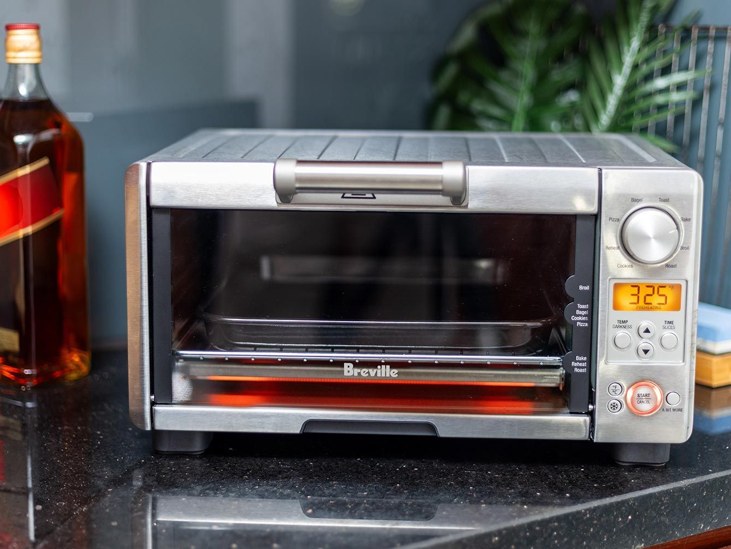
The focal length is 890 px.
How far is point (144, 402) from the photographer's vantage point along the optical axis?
0.79m

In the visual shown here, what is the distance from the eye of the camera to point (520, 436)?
78 cm

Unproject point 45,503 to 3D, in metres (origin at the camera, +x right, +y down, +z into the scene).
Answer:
(-0.27, 0.19, 0.75)

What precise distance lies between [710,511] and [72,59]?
0.91 m

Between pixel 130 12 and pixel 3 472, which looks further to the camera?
pixel 130 12

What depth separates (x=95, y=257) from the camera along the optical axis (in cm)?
120

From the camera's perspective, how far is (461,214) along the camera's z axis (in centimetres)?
79

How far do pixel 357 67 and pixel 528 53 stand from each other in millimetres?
257

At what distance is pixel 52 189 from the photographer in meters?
1.01

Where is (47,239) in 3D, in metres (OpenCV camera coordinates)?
(-0.36, -0.04, 1.02)

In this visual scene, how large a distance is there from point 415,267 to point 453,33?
2.06ft

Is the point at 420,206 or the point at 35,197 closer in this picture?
the point at 420,206

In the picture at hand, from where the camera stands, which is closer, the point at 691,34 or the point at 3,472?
the point at 3,472

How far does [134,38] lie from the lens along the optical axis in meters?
1.17

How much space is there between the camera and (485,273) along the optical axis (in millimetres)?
824

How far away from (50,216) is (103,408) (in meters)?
0.23

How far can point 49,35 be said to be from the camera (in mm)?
1125

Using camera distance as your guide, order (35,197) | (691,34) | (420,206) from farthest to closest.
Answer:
(691,34), (35,197), (420,206)

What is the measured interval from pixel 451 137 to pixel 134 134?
45 cm

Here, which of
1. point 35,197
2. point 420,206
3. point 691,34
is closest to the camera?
point 420,206

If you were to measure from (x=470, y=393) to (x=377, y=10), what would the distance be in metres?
0.72

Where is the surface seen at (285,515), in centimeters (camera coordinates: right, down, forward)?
(-7, 20, 73)

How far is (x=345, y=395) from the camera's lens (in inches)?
31.6
